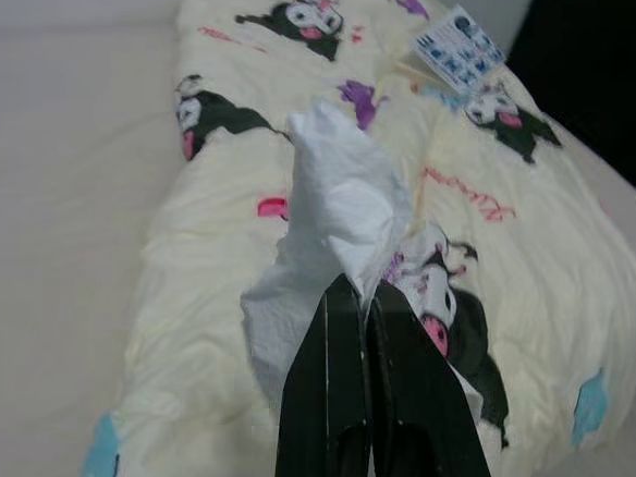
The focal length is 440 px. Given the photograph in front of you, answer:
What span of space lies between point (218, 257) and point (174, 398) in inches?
5.92

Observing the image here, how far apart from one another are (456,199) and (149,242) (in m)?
0.394

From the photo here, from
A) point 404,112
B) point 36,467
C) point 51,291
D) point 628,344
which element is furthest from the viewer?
point 404,112

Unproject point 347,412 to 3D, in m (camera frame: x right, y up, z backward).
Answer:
(0.005, -0.026, -0.067)

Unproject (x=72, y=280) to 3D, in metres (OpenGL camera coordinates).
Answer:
(-0.258, -0.044, -0.469)

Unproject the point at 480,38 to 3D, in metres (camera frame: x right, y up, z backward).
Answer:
(0.336, 0.412, -0.900)

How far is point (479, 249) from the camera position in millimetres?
537

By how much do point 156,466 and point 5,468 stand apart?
0.159 meters

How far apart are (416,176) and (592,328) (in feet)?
0.913

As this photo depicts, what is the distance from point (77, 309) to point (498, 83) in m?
0.793

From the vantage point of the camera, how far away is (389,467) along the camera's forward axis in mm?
71

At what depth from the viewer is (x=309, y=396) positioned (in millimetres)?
71

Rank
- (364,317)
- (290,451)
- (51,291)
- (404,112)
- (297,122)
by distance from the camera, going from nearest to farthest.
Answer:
(290,451) → (364,317) → (297,122) → (51,291) → (404,112)

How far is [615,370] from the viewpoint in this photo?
52.2cm

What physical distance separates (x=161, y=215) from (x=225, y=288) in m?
0.139

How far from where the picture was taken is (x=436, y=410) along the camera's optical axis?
7.0 cm

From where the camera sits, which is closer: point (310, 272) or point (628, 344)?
point (310, 272)

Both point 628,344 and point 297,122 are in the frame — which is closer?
point 297,122

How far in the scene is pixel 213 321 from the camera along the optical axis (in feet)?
1.279

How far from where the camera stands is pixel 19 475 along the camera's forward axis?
356 millimetres

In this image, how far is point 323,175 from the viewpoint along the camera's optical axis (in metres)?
0.110

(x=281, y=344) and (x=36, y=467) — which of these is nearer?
(x=281, y=344)

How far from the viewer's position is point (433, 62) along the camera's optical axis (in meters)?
0.837
